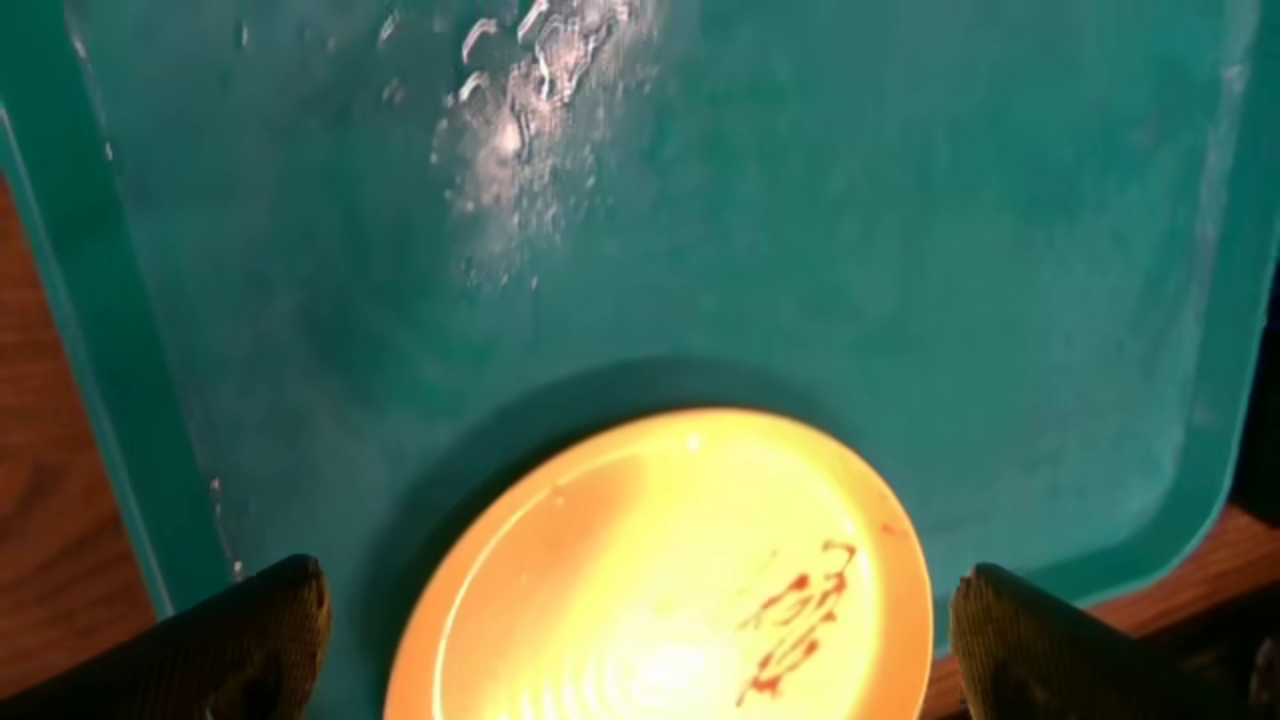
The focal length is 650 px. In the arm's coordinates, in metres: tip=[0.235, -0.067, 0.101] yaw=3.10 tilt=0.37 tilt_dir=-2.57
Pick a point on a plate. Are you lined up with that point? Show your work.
Plate: at (671, 571)
Spot straight below the gripper: (531, 391)
Error right in the image: about 0.042 m
Error up in the image: about -0.062 m
Image right, in the arm's axes = (cos(yaw), sin(yaw)) = (cos(3.10), sin(3.10)) = (-0.999, 0.042)
Image up, in the arm's axes = (-sin(yaw), cos(yaw)) = (-0.042, -0.999)
Move = error right * image right + error up * image up = 0.042 * (-0.999, 0.042) + (-0.062) * (-0.042, -0.999) = (-0.039, 0.064) m
Target = tip + move = (0.235, -0.067) + (-0.039, 0.064) = (0.196, -0.003) m
Distance to move = sqrt((-0.039)^2 + 0.064^2) = 0.075 m
Lined up (within 0.02 m)? 0.075 >= 0.02, so no
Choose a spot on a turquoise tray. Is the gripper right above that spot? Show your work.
Turquoise tray: at (841, 223)
Spot straight below the gripper: (531, 391)
Error right in the image: about 0.102 m
Error up in the image: about 0.048 m
Image right, in the arm's axes = (cos(yaw), sin(yaw)) = (cos(3.10), sin(3.10)) = (-0.999, 0.042)
Image up, in the arm's axes = (-sin(yaw), cos(yaw)) = (-0.042, -0.999)
Move = error right * image right + error up * image up = 0.102 * (-0.999, 0.042) + 0.048 * (-0.042, -0.999) = (-0.104, -0.044) m
Target = tip + move = (0.235, -0.067) + (-0.104, -0.044) = (0.131, -0.111) m
Distance to move = sqrt((-0.104)^2 + (-0.044)^2) = 0.113 m
Lined up (within 0.02 m)? 0.113 >= 0.02, so no
